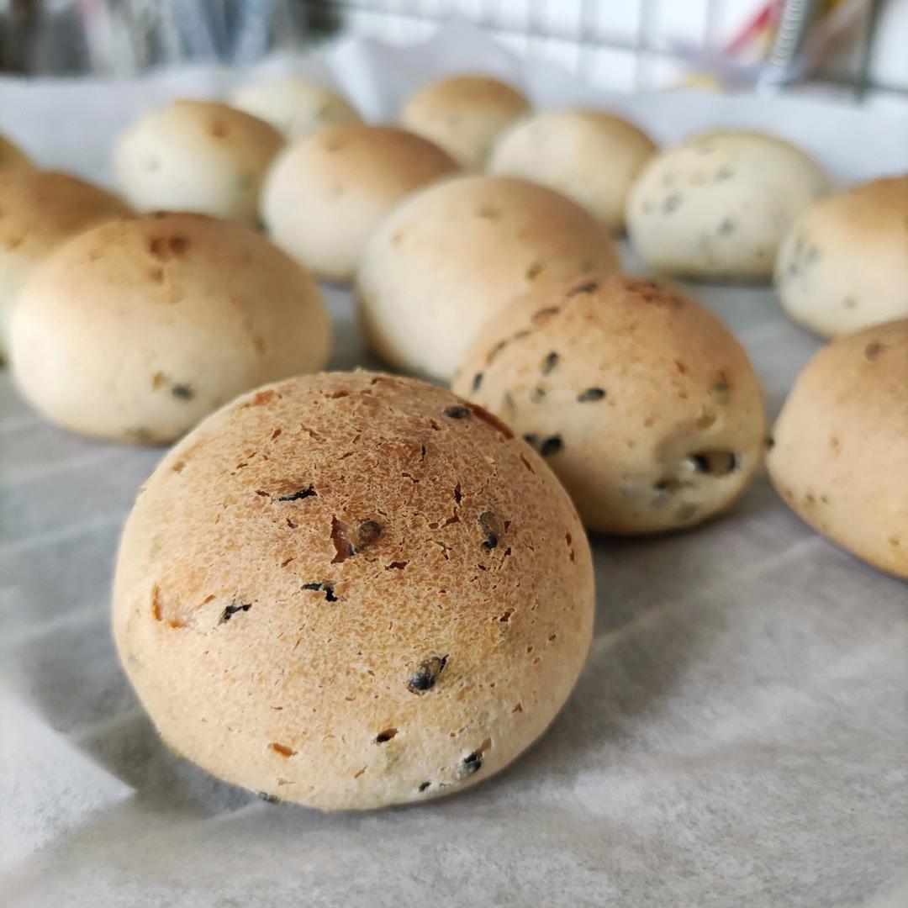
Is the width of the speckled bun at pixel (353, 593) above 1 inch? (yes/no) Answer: Yes
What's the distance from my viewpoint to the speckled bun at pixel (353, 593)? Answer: The image puts the speckled bun at pixel (353, 593) at a depth of 5.8 inches.
